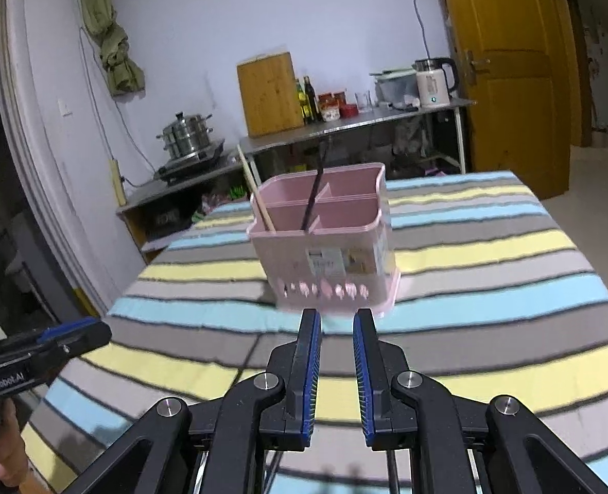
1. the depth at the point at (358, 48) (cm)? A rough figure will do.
About 151 centimeters
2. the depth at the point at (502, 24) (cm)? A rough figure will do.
About 111 centimeters
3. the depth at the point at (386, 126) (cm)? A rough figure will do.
About 164 centimeters
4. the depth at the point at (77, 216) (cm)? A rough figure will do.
About 112 centimeters
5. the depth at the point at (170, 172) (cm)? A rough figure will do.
About 137 centimeters
